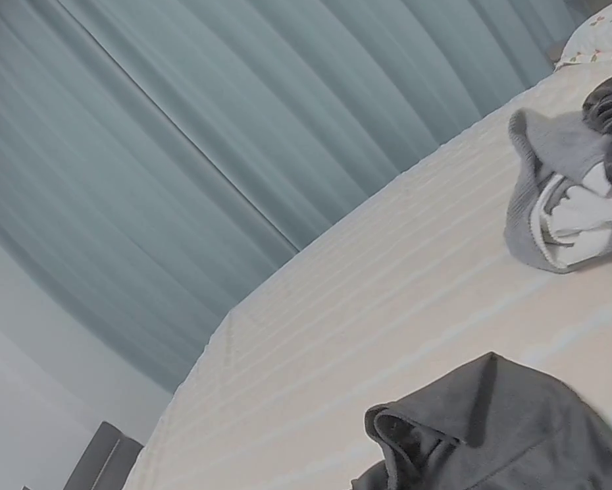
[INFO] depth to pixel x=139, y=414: 7.1 feet
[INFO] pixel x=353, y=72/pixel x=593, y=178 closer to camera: pixel x=593, y=178
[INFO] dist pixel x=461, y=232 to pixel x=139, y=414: 8.2 feet
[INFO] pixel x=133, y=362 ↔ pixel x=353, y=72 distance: 7.5 feet
